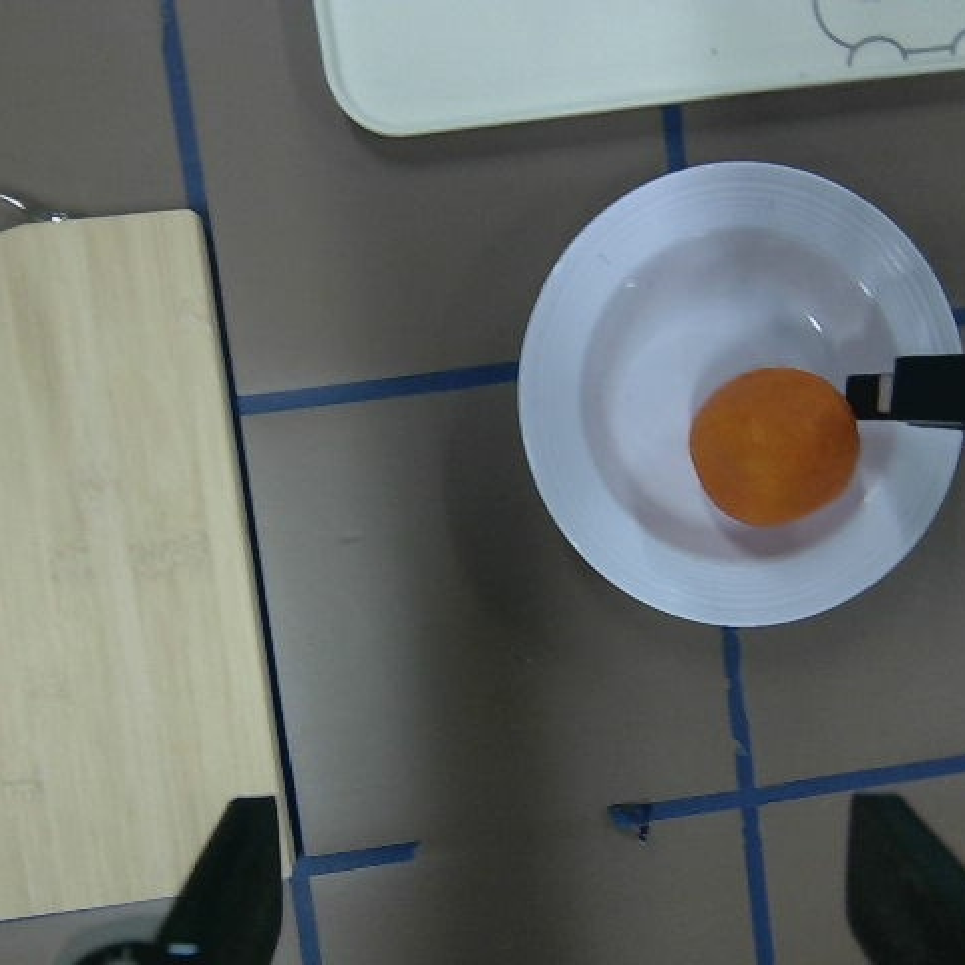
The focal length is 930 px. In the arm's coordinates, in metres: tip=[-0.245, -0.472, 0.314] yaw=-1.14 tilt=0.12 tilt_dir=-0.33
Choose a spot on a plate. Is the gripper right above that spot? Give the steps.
Plate: pixel (640, 302)
Spot straight below the gripper: (461, 582)
Offset right in the image ~ 0.090 m
Offset up in the image ~ 0.140 m
Image right, in the arm's axes = (cos(yaw), sin(yaw)) = (cos(-1.14), sin(-1.14)) = (0.418, -0.909)
Image up, in the arm's axes = (-sin(yaw), cos(yaw)) = (0.909, 0.418)
Move = offset right * image right + offset up * image up = 0.090 * (0.418, -0.909) + 0.140 * (0.909, 0.418) = (0.165, -0.023) m
Goal = tip + move = (-0.245, -0.472) + (0.165, -0.023) = (-0.080, -0.495) m
Distance to move = sqrt(0.165**2 + (-0.023)**2) = 0.167 m
Lined up (within 0.02 m)? 0.167 >= 0.02, so no
